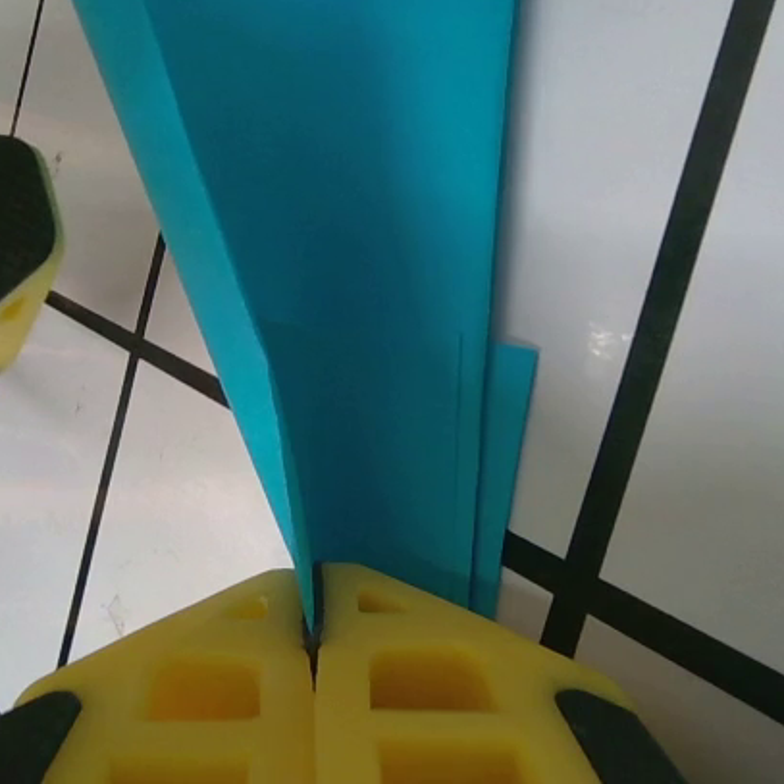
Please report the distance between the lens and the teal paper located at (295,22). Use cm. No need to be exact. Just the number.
11

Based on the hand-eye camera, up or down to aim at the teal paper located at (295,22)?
up

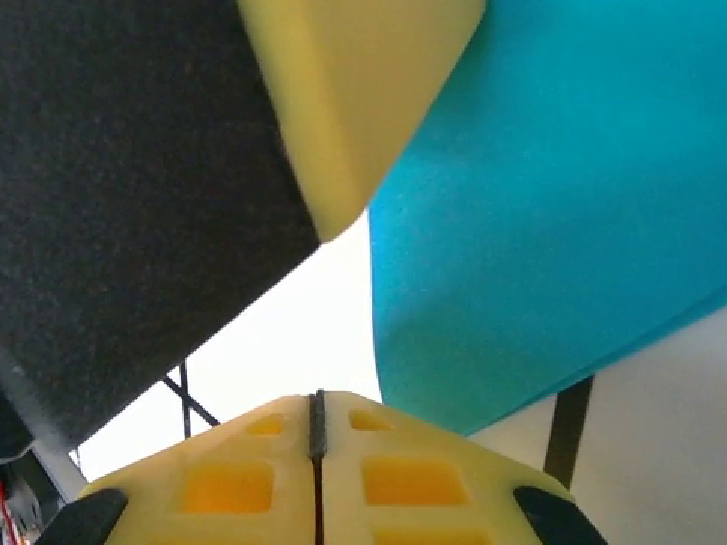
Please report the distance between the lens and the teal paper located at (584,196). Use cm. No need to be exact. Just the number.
7

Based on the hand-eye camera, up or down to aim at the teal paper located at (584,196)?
up

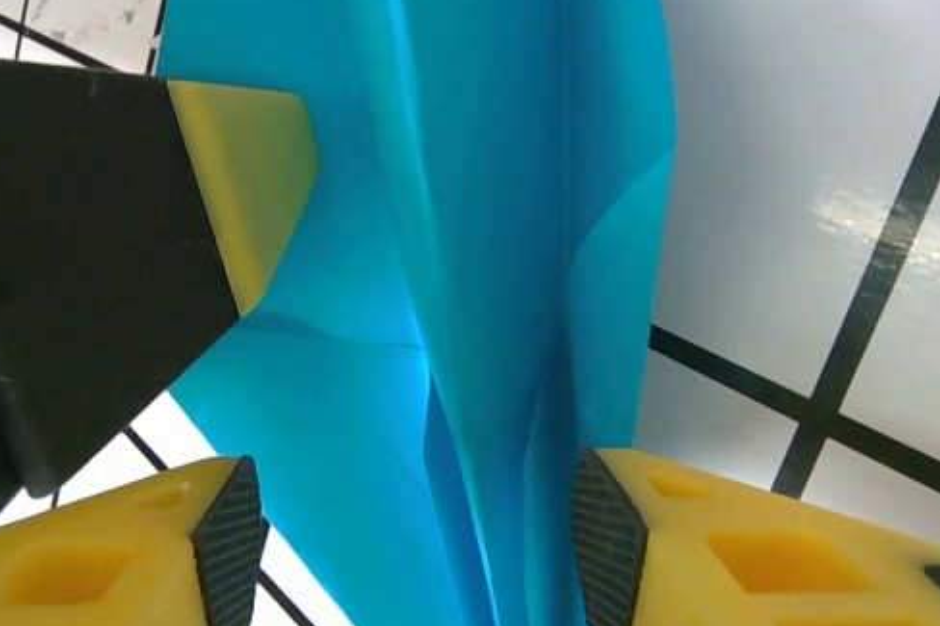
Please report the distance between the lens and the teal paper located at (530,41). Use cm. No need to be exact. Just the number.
13

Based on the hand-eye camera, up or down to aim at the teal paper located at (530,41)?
up

